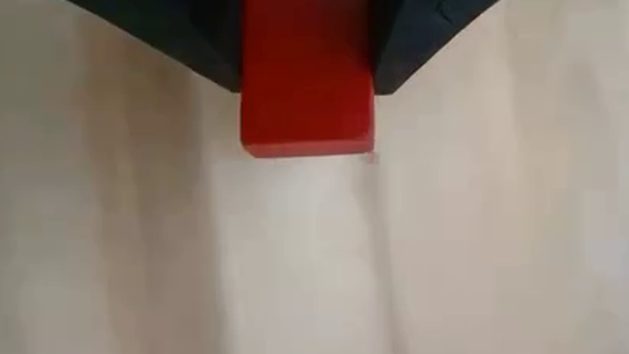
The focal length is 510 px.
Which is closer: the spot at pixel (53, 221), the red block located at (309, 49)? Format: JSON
{"value": "red block located at (309, 49)"}

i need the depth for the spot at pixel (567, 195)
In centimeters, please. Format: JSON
{"value_cm": 15.4}

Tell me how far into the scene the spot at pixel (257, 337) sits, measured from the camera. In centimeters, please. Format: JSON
{"value_cm": 13.8}

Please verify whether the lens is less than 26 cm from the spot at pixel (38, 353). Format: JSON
{"value": true}

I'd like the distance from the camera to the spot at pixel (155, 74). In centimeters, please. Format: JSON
{"value_cm": 13.2}

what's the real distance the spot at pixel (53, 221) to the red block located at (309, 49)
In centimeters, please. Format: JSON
{"value_cm": 7.9}

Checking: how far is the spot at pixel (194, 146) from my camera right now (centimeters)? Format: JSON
{"value_cm": 13.4}

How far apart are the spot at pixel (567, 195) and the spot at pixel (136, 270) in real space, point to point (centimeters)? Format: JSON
{"value_cm": 12.7}

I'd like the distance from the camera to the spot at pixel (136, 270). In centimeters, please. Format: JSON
{"value_cm": 13.3}

